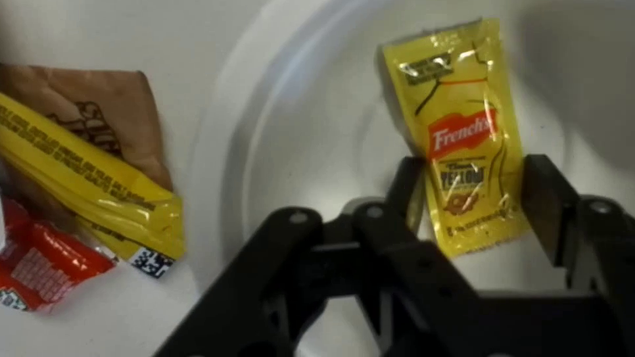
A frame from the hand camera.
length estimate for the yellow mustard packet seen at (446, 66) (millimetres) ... 79
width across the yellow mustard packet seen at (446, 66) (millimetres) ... 34
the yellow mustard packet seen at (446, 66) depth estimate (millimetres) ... 157
